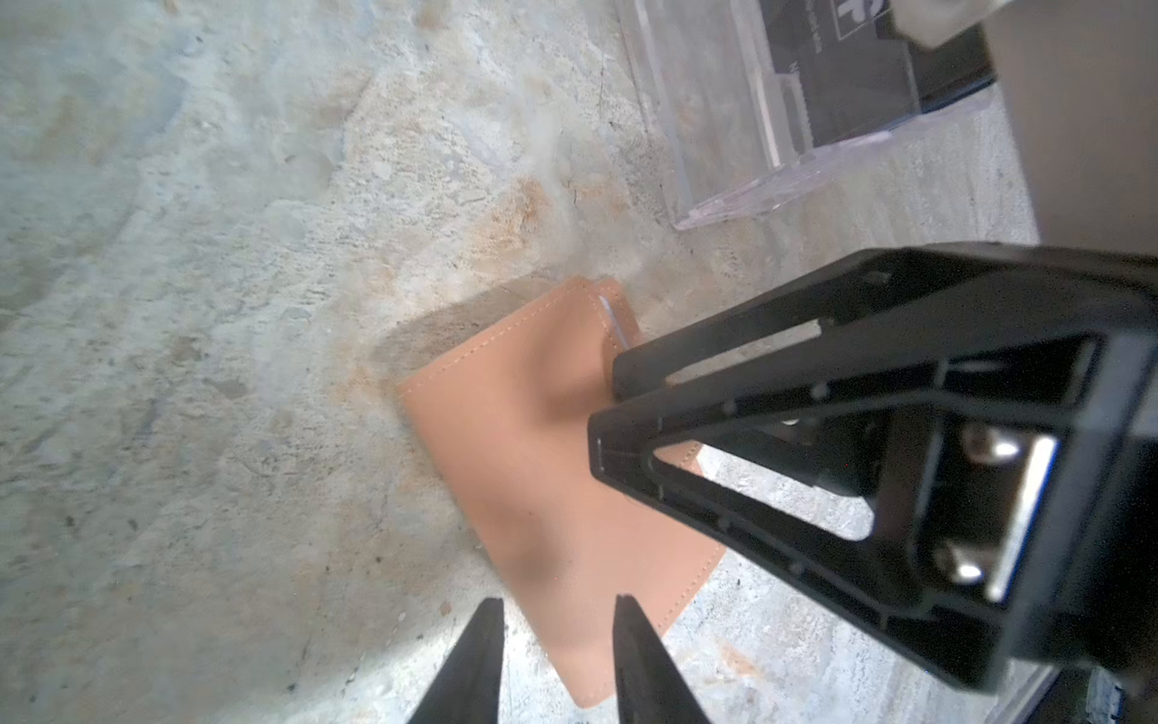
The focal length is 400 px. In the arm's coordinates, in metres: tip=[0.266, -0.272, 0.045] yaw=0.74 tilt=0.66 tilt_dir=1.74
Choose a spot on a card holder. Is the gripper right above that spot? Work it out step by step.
Card holder: pixel (520, 478)
Going straight down, the gripper lands at: (519, 570)
Gap right in the picture ≈ 0.000 m
Gap up in the picture ≈ 0.026 m
Picture right, in the arm's axes = (cos(yaw), sin(yaw)) = (cos(0.74), sin(0.74)) = (0.738, 0.674)
Picture up, in the arm's axes = (-sin(yaw), cos(yaw)) = (-0.674, 0.738)
Move = gap right × picture right + gap up × picture up = 0.000 × (0.738, 0.674) + 0.026 × (-0.674, 0.738) = (-0.018, 0.019) m
Goal = tip + move = (0.266, -0.272) + (-0.018, 0.019) = (0.248, -0.253) m
Length of the move = √((-0.018)² + 0.019²) = 0.026 m
Lined up (within 0.02 m)? 0.026 ≥ 0.02, so no
